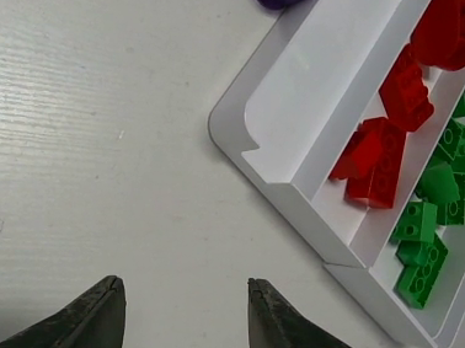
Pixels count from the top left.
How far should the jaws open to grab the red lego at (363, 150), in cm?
It's about 2.4 cm across.
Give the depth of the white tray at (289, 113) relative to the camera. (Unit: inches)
The white tray at (289, 113) sits about 13.4 in away.
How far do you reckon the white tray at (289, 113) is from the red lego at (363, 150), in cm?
Roughly 5.8 cm in a straight line.
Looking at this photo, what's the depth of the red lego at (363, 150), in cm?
34.1 cm, roughly.
